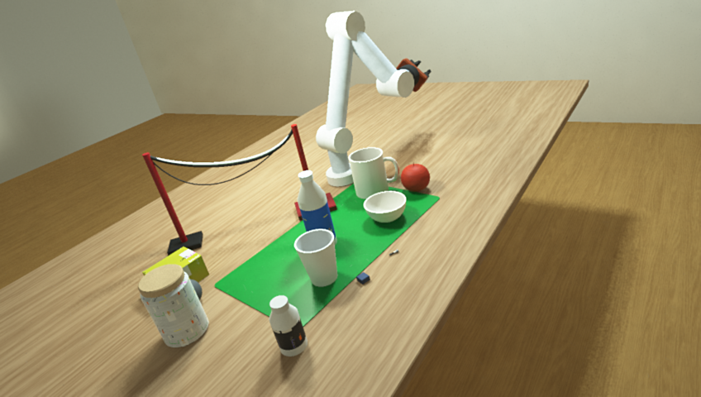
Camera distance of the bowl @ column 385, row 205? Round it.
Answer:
111 cm
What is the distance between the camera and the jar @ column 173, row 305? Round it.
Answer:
78 cm
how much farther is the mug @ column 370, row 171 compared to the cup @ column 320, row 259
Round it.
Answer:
29 cm
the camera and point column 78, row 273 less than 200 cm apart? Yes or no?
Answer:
yes
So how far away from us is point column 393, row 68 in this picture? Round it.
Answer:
122 cm
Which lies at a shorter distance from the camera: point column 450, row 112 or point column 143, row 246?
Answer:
point column 143, row 246
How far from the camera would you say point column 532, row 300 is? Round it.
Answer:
164 cm
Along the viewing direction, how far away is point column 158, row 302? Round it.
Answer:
77 cm
